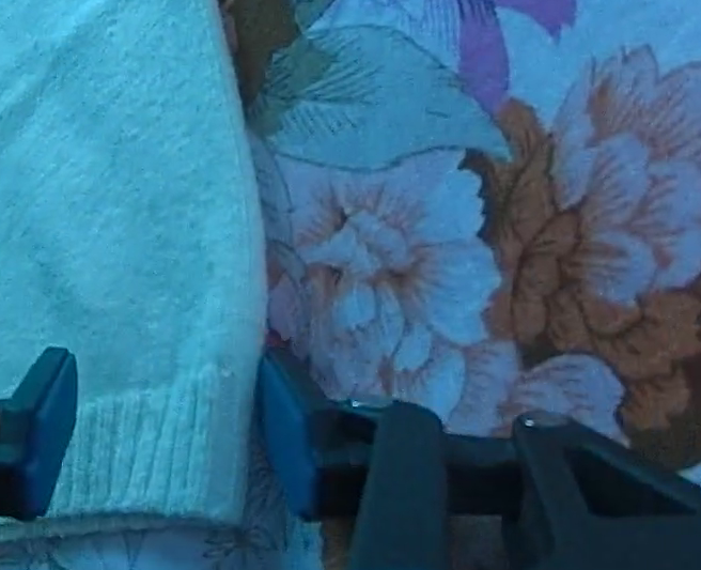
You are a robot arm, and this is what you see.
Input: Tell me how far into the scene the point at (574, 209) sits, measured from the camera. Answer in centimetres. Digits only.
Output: 13.2
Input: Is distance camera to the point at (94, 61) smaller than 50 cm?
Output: Yes.
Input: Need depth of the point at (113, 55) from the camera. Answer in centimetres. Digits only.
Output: 22.3
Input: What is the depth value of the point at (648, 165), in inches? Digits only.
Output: 4.8
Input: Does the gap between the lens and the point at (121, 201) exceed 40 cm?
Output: No.
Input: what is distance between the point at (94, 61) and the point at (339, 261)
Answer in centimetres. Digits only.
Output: 11.6
